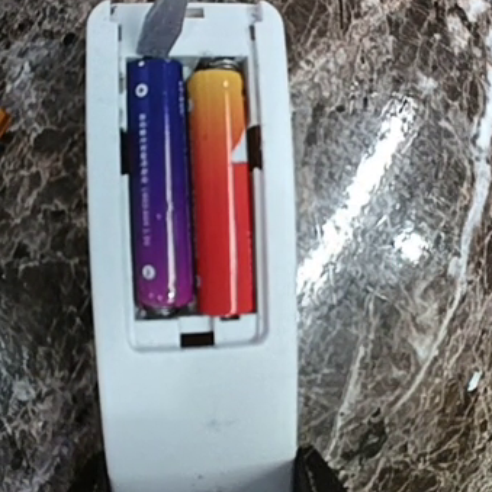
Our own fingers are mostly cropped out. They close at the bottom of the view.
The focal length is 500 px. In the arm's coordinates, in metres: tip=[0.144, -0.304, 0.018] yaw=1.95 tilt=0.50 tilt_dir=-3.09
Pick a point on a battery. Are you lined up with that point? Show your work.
Battery: pixel (224, 228)
Going straight down, the gripper lands at: (205, 473)
Error right in the image ≈ 0.001 m
Error up in the image ≈ 0.050 m
Image right, in the arm's axes = (cos(yaw), sin(yaw)) = (cos(1.95), sin(1.95)) = (-0.370, 0.929)
Image up, in the arm's axes = (-sin(yaw), cos(yaw)) = (-0.929, -0.370)
Move = error right * image right + error up * image up = 0.001 * (-0.370, 0.929) + 0.050 * (-0.929, -0.370) = (-0.047, -0.018) m
Target = tip + move = (0.144, -0.304) + (-0.047, -0.018) = (0.097, -0.322) m
Length of the move = sqrt((-0.047)^2 + (-0.018)^2) = 0.050 m
Lined up (within 0.02 m)? 0.050 >= 0.02, so no
